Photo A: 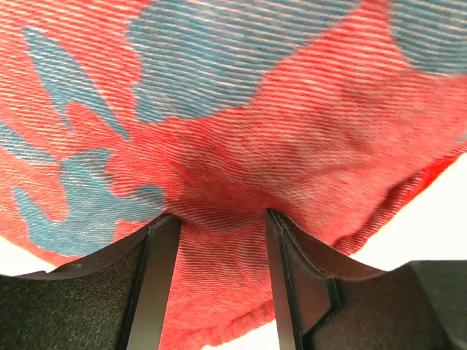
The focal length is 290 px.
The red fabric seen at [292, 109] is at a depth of 10 centimeters.
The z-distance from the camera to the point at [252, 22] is 8 centimeters.
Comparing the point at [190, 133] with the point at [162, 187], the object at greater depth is the point at [162, 187].
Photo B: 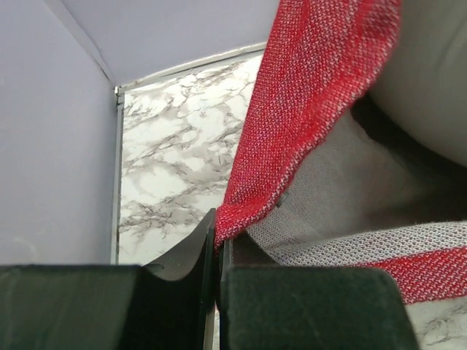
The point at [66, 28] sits 59 centimeters from the camera.
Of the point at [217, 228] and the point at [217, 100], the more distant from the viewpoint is the point at [217, 100].
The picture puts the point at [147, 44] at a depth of 67 centimeters.
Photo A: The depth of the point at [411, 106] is 10 centimeters.
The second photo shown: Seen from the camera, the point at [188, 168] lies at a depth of 58 centimeters.
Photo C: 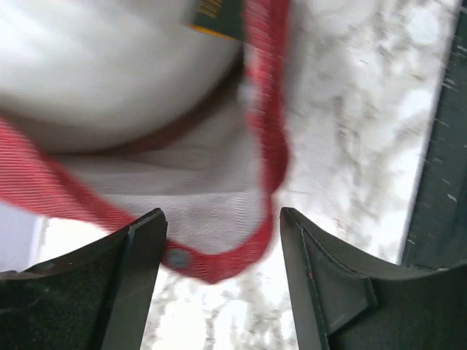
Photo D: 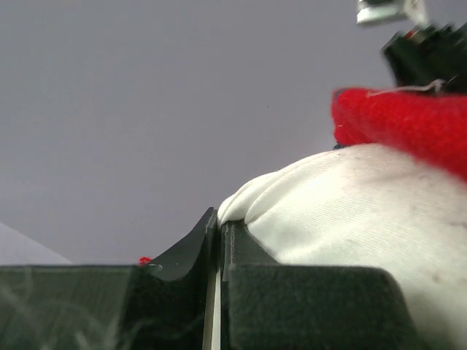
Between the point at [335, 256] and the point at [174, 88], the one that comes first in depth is the point at [335, 256].
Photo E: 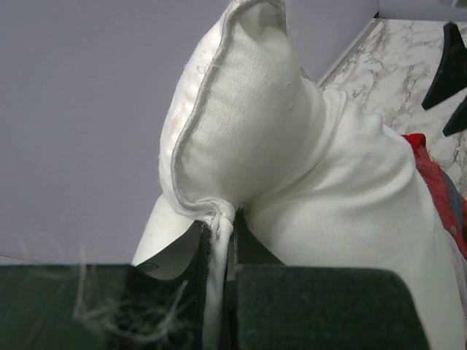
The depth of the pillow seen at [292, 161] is 14 centimeters.
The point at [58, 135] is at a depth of 52 centimeters.
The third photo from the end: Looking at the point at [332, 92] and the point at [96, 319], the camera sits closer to the point at [96, 319].
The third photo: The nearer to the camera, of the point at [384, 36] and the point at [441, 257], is the point at [441, 257].
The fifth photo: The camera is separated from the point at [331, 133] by 14 centimeters.
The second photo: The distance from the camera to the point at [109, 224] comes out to 57 centimeters.
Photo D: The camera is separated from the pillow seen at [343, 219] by 12 centimeters.
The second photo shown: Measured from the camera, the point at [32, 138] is 44 centimeters away.
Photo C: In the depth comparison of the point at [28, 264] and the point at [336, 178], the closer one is the point at [336, 178].
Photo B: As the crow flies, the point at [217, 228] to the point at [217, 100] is 57 centimeters.
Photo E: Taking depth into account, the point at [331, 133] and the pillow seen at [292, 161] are 3 centimeters apart.
